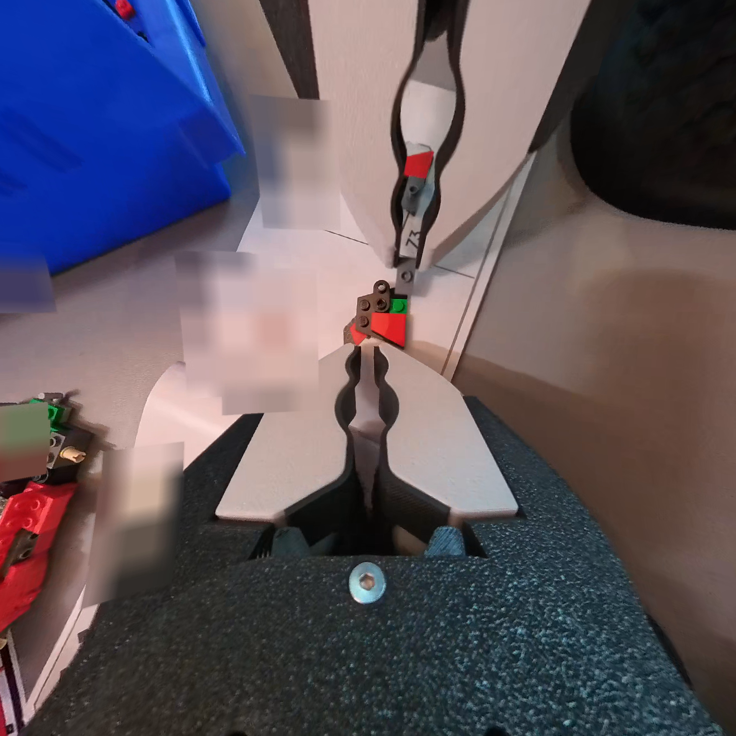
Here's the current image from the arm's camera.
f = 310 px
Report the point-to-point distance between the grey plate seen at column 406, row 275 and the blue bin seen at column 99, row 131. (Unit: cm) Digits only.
12.3
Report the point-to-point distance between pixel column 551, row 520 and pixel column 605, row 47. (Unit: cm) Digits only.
10.9
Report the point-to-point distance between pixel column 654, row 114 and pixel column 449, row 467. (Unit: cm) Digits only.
18.2
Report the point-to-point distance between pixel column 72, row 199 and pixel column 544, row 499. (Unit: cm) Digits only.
20.0
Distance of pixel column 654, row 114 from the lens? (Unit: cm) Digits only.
13.5
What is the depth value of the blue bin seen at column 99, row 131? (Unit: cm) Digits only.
10.8
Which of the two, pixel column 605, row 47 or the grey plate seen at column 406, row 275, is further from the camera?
grey plate seen at column 406, row 275
